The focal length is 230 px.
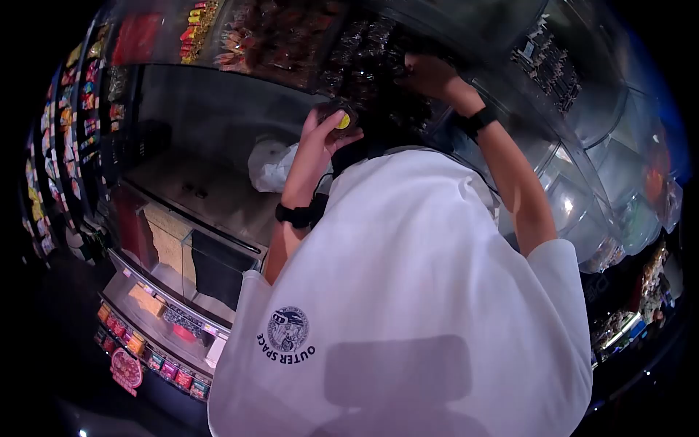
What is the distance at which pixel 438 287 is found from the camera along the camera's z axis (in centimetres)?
19.2

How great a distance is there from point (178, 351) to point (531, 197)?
162.3 centimetres

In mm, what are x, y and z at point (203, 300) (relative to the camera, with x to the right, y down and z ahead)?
(-945, 406, 1101)

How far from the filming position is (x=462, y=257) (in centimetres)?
21.4

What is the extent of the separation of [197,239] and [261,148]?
63.1cm

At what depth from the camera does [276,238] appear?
361mm

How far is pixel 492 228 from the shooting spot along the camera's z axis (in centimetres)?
29.0

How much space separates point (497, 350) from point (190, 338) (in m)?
1.390

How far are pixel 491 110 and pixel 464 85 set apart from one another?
43.4cm

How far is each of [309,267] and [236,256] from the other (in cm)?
87.5

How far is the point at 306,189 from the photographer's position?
35.1 cm

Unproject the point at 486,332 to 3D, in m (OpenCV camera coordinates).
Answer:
(0.106, 0.080, 0.148)

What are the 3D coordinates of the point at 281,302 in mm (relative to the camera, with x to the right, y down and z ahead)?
(-78, 70, 217)

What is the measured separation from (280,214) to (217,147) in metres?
1.324

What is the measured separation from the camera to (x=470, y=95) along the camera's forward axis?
0.258 meters

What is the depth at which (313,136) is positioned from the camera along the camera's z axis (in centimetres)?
30.9

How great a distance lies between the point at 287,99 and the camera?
3.900 ft

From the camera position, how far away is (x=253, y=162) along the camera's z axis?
1.140 meters
